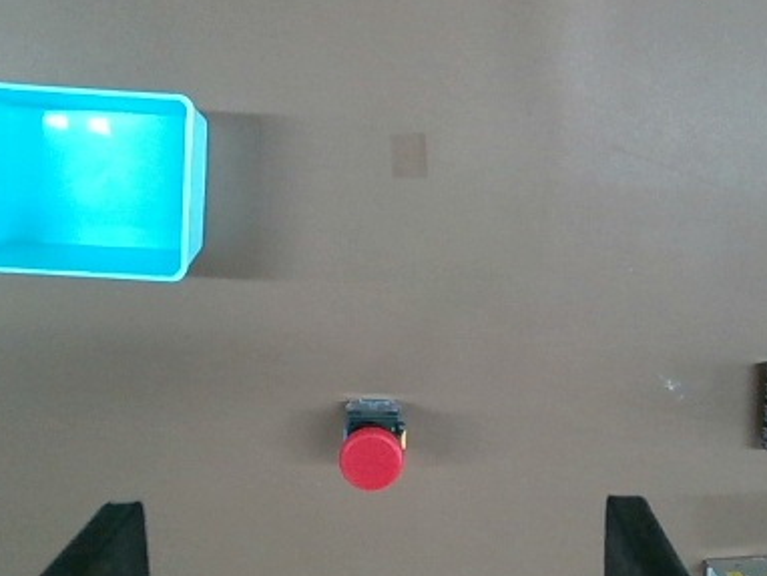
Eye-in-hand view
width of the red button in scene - 3.7 cm
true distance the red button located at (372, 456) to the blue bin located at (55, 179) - 27.4 cm
